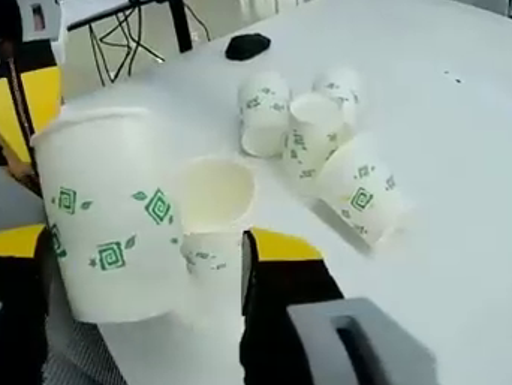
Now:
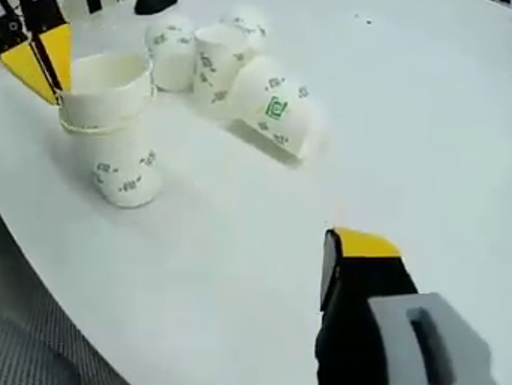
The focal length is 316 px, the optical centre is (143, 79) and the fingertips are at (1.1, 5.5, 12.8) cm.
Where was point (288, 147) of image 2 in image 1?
[367, 239]
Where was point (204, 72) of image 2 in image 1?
[295, 149]
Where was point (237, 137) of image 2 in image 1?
[320, 218]
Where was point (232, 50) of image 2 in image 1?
[326, 130]
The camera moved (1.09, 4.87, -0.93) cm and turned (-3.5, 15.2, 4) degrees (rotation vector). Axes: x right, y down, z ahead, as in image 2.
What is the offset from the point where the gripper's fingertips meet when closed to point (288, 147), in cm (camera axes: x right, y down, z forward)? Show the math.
In image 1: (367, 239)
Lens distortion: too large to triangulate
Estimated depth ≈ 25.1 cm
Right of the camera ≈ 12.6 cm
Down from the camera ≈ 5.9 cm
From the fingertips = (right, down, depth) - fingertips = (12.6, 5.9, 25.1) - (1.1, 5.5, 12.8) = (11.5, 0.4, 12.3) cm
Between the fingers? no
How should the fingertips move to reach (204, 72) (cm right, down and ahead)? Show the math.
In image 1: (295, 149)
Lens distortion: too large to triangulate
Estimated depth ≈ 32.0 cm
Right of the camera = (x - centre x) × depth / focal length = (204 - 143) × 32.0 / 316 = 6.2 cm
Down from the camera = (y - centre y) × depth / focal length = (72 - 79) × 32.0 / 316 = -0.7 cm
From the fingertips = (right, down, depth) - fingertips = (6.2, -0.7, 32.0) - (1.1, 5.5, 12.8) = (5.1, -6.2, 19.2) cm
Between the fingers? no
